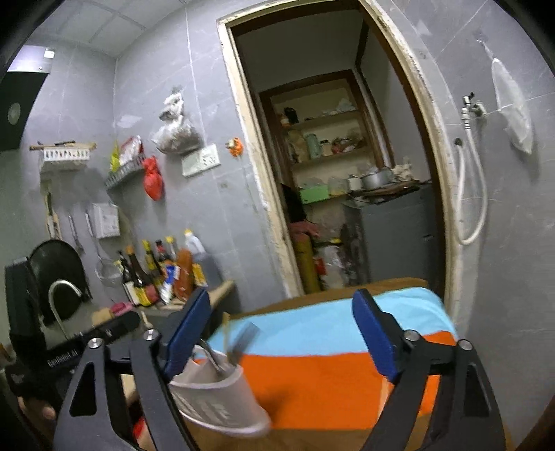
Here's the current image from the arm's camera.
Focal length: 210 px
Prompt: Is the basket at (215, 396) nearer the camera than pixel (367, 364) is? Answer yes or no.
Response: Yes

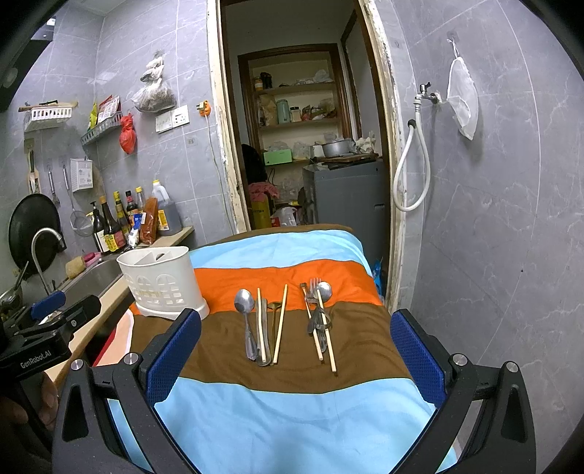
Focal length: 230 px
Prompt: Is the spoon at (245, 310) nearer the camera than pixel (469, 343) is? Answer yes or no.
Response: Yes

